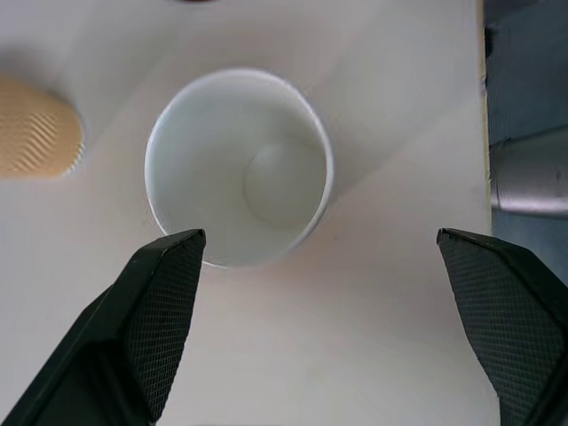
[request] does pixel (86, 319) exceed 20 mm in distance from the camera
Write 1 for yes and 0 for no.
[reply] 1
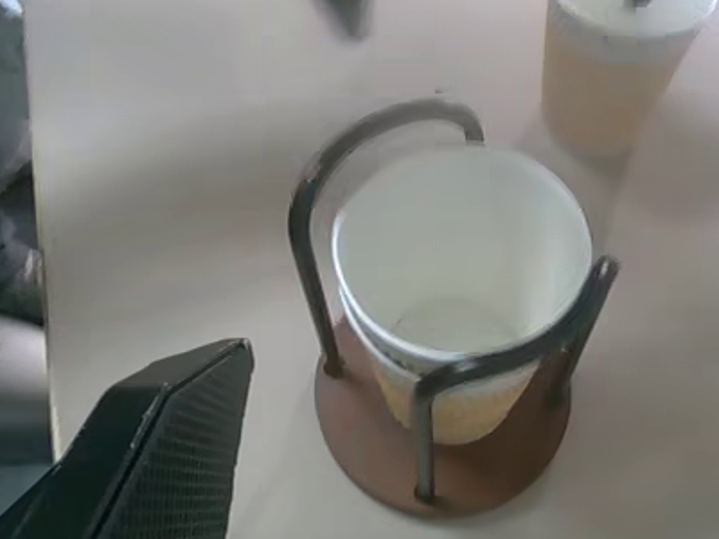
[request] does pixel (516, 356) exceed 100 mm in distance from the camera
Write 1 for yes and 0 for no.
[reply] 1
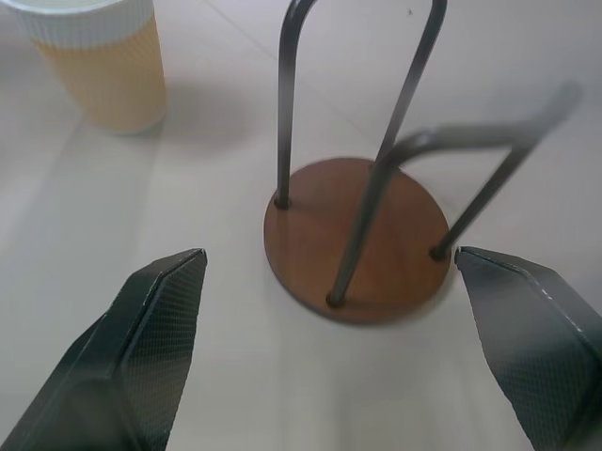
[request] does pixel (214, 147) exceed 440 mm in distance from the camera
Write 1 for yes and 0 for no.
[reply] 0
